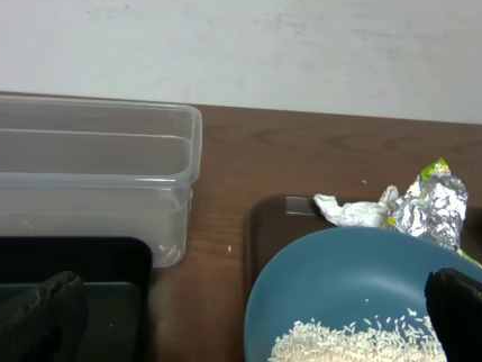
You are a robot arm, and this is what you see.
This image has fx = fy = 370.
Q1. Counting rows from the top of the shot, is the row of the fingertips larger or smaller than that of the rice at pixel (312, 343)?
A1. smaller

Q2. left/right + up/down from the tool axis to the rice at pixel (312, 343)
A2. 4.1 cm to the right; 15.4 cm down

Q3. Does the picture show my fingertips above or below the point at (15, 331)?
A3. above

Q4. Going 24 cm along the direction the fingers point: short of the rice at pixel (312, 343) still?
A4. no

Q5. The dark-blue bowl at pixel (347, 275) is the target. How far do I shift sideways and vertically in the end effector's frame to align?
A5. 7.7 cm to the right; 14.4 cm down

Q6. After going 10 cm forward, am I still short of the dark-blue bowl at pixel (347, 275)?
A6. yes

